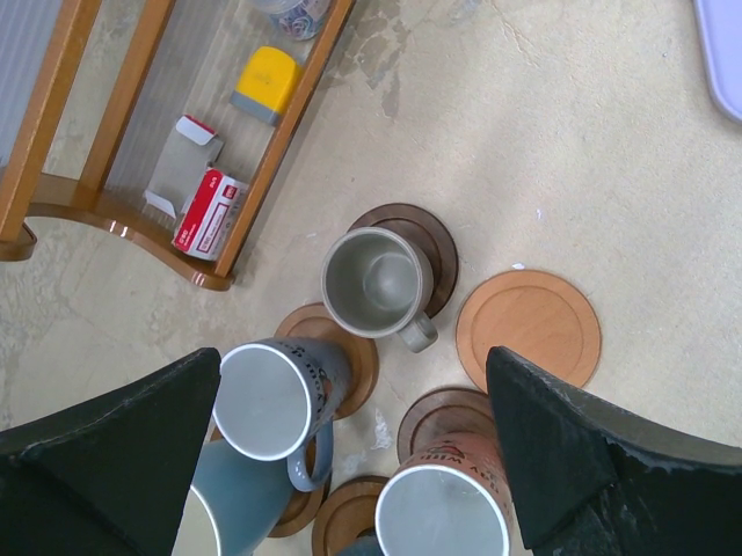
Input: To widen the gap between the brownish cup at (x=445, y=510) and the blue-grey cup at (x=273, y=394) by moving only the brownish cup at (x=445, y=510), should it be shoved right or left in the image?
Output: right
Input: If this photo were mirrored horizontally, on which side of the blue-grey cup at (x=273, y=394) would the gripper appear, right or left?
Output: left
